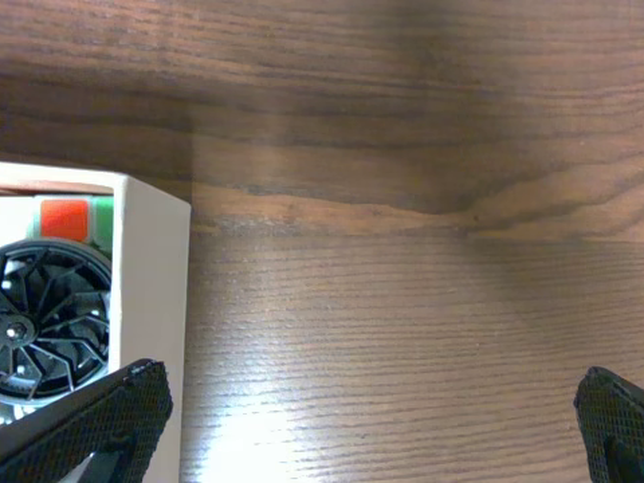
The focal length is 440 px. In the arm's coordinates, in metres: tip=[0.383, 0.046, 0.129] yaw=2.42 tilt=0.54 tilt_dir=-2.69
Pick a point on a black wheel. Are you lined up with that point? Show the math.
Black wheel: at (27, 310)
Spot straight below the gripper: (309, 323)
Gap right in the image ≈ -0.093 m
Gap up in the image ≈ 0.015 m
Image right, in the arm's axes = (cos(yaw), sin(yaw)) = (cos(2.42), sin(2.42)) = (-0.751, 0.661)
Image up, in the arm's axes = (-sin(yaw), cos(yaw)) = (-0.661, -0.751)
Move = gap right * image right + gap up * image up = -0.093 * (-0.751, 0.661) + 0.015 * (-0.661, -0.751) = (0.060, -0.073) m
Goal = tip + move = (0.383, 0.046) + (0.060, -0.073) = (0.443, -0.027) m
Distance to move = sqrt(0.060^2 + (-0.073)^2) = 0.094 m
Lined up (within 0.02 m)? 0.094 >= 0.02, so no
